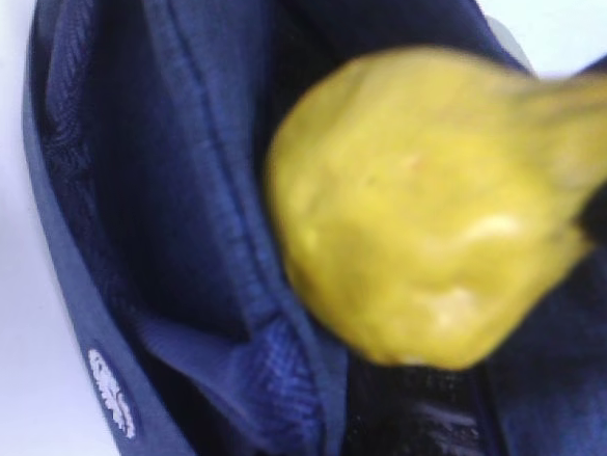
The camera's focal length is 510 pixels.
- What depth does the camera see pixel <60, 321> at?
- 26.8 centimeters
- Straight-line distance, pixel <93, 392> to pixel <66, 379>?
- 1.6 centimeters
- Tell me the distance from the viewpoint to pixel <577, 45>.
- 42.4 centimeters
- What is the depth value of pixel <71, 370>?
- 26.8 centimeters
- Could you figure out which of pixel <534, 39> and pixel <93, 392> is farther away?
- pixel <534, 39>
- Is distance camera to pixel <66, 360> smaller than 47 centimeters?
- yes
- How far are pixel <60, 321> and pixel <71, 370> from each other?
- 2.6 centimeters
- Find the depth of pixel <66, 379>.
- 26.8 centimeters
